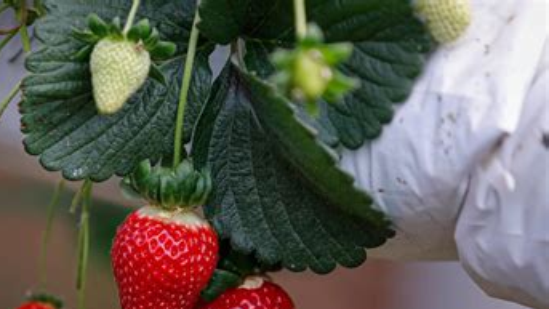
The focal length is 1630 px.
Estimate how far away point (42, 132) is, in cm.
47.6
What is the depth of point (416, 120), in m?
0.45
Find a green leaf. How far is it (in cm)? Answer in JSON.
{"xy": [279, 181], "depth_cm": 47.1}
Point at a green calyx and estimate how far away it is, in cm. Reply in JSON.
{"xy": [130, 36], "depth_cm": 44.8}
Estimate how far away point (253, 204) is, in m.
0.48
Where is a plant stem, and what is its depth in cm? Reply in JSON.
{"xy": [184, 90], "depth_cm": 46.3}
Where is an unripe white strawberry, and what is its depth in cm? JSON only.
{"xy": [117, 72], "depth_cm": 44.1}
